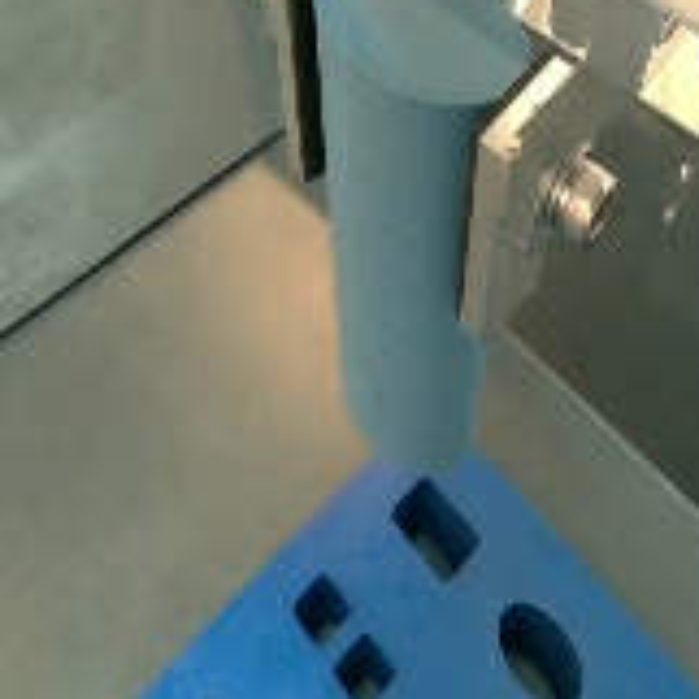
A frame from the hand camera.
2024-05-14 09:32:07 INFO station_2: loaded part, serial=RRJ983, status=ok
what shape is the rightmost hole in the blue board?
Round or oval

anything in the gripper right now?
Yes, a blue-grey piece with a rounded side is between the jaws.

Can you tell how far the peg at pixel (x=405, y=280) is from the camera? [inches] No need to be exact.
5 inches or so.

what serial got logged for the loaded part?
RRJ983

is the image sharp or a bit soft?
It's a bit soft and low-res, with fine detail smeared.

